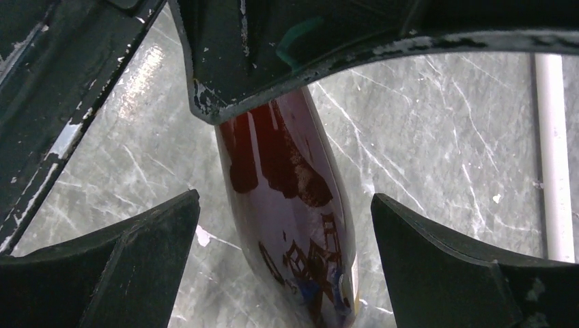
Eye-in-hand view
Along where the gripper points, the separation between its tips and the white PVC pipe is 10.1 inches.
